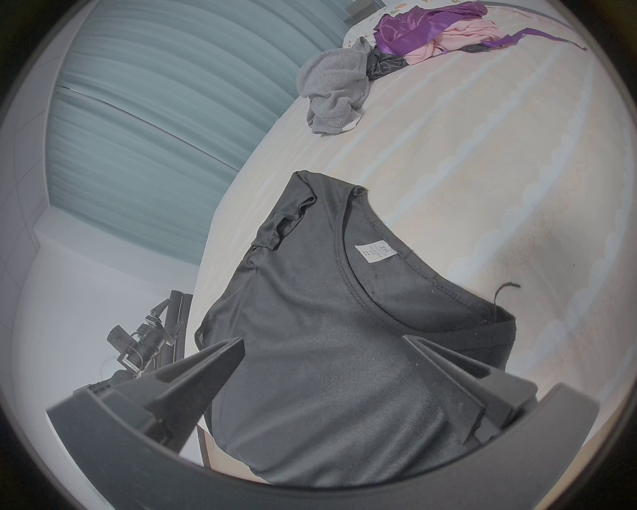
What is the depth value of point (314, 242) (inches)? It's 8.5 inches away.
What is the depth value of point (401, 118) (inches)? It's 7.1 inches away.
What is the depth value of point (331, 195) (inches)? It's 8.4 inches away.
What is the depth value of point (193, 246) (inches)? It's 76.9 inches away.
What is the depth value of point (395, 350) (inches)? It's 4.4 inches away.
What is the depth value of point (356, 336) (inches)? It's 5.3 inches away.
